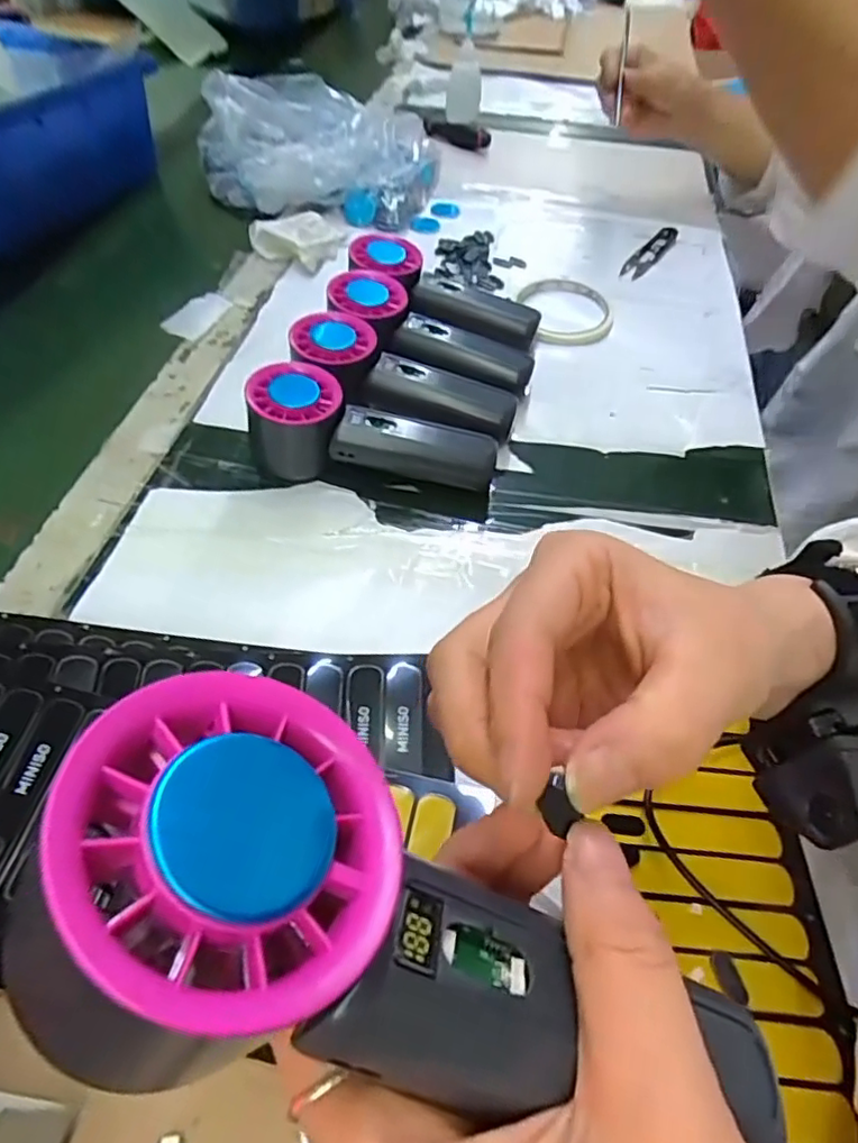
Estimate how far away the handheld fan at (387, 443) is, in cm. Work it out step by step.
Edge pixels: (248, 430), (495, 441)
True size parallel to the image plane ≈ 16.2 cm
Apparent size = √((495 - 248)² + (441 - 430)²) = 247 px
Focal length ≈ 650 px
Distance from the camera = focal length · true size / apparent size = 650 · 16.2 / 247 = 42.6 cm
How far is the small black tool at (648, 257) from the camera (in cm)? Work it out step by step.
Edge pixels: (621, 277), (677, 228)
True size parallel to the image plane ≈ 7.2 cm
Apparent size = √((677 - 621)² + (277 - 228)²) = 74 px
Distance from the camera = focal length · true size / apparent size = 650 · 7.2 / 74 = 63.2 cm
